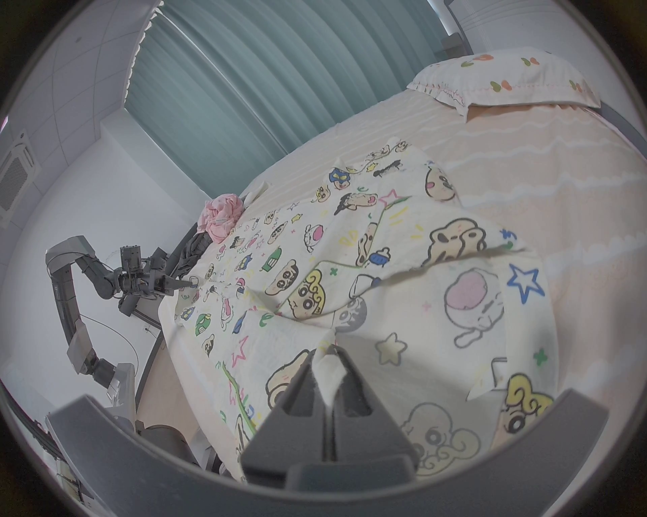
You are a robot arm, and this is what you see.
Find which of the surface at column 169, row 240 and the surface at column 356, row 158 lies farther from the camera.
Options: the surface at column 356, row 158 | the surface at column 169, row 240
the surface at column 169, row 240
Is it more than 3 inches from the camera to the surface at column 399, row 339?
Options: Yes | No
Yes
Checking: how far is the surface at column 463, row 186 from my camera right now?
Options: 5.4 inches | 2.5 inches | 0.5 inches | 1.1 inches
5.4 inches
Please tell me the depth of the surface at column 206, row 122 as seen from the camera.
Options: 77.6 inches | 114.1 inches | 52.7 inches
52.7 inches
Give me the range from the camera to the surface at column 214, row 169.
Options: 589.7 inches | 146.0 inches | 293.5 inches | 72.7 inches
72.7 inches
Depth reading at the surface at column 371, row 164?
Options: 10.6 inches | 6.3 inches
10.6 inches
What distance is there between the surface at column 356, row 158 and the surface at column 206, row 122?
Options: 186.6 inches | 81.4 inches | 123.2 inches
81.4 inches
